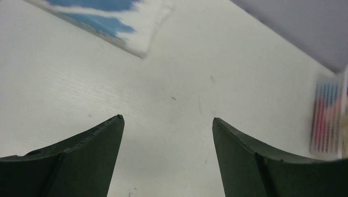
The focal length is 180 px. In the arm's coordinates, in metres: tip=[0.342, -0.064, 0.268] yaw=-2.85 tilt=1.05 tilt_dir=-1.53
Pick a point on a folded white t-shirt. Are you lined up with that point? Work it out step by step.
Folded white t-shirt: at (114, 22)
Where the gripper would land if lowered vertically: (124, 121)
Error right in the image ≈ -0.030 m
Error up in the image ≈ 0.216 m
Image right, in the arm's axes = (cos(yaw), sin(yaw)) = (cos(-2.85), sin(-2.85)) = (-0.958, -0.287)
Image up, in the arm's axes = (-sin(yaw), cos(yaw)) = (0.287, -0.958)
Move = error right · image right + error up · image up = -0.030 · (-0.958, -0.287) + 0.216 · (0.287, -0.958) = (0.091, -0.198) m
Goal = tip + move = (0.342, -0.064) + (0.091, -0.198) = (0.433, -0.262) m
Length of the move = √(0.091² + (-0.198)²) = 0.218 m
Lined up (within 0.02 m)? 0.218 ≥ 0.02, so no
